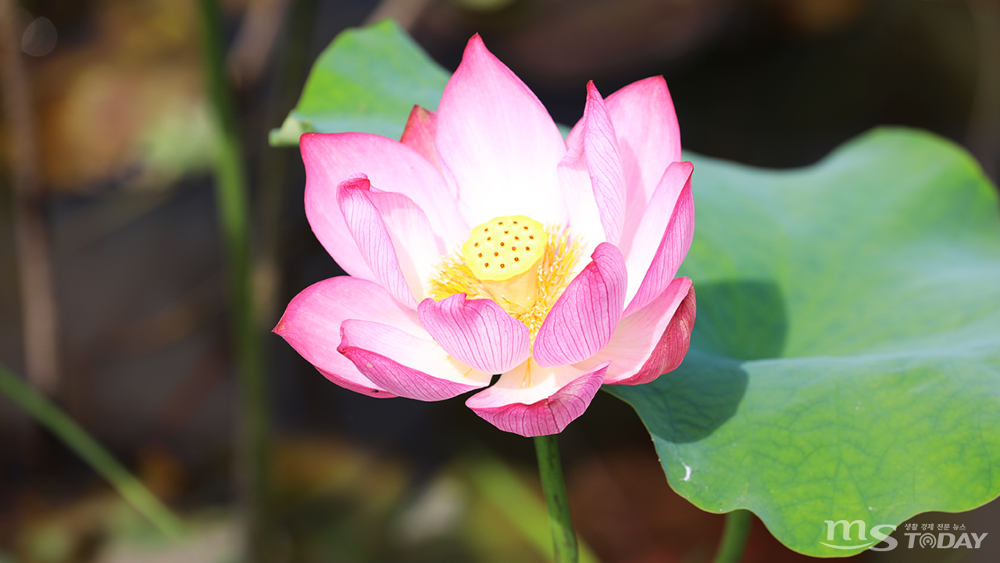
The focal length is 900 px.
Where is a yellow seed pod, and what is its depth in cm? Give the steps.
Pixel: (504, 248)
Edges: (465, 262), (546, 232)
Span in the image = sqrt((546 - 465)**2 + (262 - 232)**2) = 86 px
True span ~ 3.5 cm
Distance = focal length * true span / span in the image = 900 * 3.5 / 86 = 36.6 cm
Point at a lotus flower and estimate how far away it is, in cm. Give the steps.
Pixel: (502, 252)
Edges: (289, 306), (691, 213)
Span in the image = sqrt((691 - 289)**2 + (306 - 213)**2) = 413 px
True span ~ 16.2 cm
Distance = focal length * true span / span in the image = 900 * 16.2 / 413 = 35.3 cm
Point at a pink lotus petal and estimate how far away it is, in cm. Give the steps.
Pixel: (499, 143)
Edges: (465, 49), (535, 220)
Span in the image = sqrt((535 - 465)**2 + (220 - 49)**2) = 185 px
True span ~ 7.8 cm
Distance = focal length * true span / span in the image = 900 * 7.8 / 185 = 37.9 cm
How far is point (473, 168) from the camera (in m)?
0.386
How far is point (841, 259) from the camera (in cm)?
51.5
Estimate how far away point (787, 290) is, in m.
0.495
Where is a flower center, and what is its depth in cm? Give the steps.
Pixel: (511, 267)
Edges: (429, 281), (579, 259)
Span in the image = sqrt((579 - 429)**2 + (281 - 259)**2) = 152 px
True span ~ 6.3 cm
Distance = focal length * true span / span in the image = 900 * 6.3 / 152 = 37.3 cm
